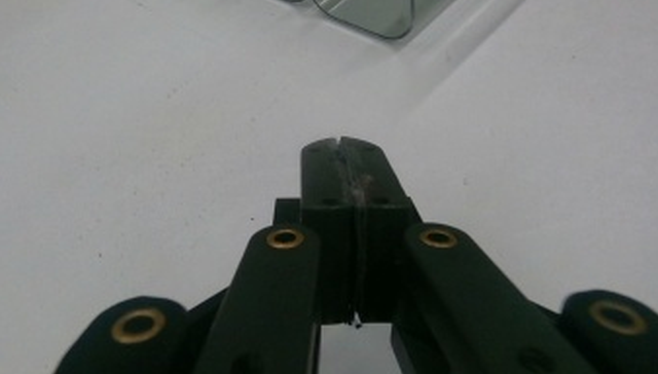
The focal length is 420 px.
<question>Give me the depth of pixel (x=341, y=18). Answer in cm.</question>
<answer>20.0 cm</answer>
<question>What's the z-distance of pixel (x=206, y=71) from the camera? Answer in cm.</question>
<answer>19.7 cm</answer>
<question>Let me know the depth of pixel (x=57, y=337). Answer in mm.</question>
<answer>130 mm</answer>
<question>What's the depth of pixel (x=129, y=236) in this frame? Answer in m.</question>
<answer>0.149 m</answer>
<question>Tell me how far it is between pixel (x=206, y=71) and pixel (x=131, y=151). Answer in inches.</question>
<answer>2.0 in</answer>
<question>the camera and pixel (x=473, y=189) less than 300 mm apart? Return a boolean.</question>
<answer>True</answer>
